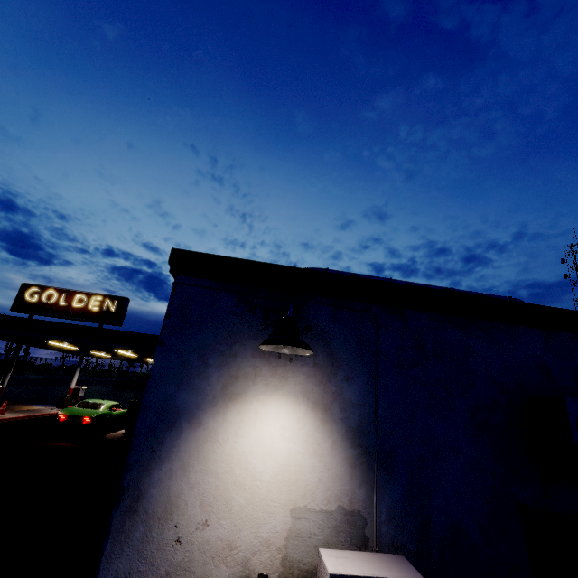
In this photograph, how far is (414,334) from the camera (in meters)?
3.15

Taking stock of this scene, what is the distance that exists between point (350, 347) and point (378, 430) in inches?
32.2

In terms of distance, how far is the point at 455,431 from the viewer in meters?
2.87

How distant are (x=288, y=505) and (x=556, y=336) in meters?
3.49

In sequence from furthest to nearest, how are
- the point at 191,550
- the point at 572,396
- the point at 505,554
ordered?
the point at 572,396 → the point at 505,554 → the point at 191,550

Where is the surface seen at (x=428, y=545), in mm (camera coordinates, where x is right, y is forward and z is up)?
(1219, 2525, -2245)

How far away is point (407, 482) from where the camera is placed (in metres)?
2.67

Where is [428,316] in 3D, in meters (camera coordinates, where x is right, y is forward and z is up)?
(1.56, 3.24, -0.31)

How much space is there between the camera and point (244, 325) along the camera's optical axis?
296 centimetres

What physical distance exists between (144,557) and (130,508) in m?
0.37

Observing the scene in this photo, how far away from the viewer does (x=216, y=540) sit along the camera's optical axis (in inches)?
92.7

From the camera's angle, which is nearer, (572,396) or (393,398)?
(393,398)

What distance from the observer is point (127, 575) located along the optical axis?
222 centimetres

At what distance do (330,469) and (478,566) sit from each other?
1.50 meters

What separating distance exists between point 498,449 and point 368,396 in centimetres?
138

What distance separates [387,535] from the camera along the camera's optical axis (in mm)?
2514

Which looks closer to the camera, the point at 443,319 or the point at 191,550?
the point at 191,550

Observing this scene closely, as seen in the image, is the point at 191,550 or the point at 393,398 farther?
the point at 393,398

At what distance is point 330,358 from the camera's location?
2.95m

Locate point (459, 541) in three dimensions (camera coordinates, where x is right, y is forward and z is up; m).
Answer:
(1.51, 2.56, -2.24)

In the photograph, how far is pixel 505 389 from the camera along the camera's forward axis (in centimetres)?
307

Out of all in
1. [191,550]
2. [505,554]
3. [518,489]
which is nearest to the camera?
[191,550]

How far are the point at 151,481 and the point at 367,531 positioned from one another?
74.7 inches
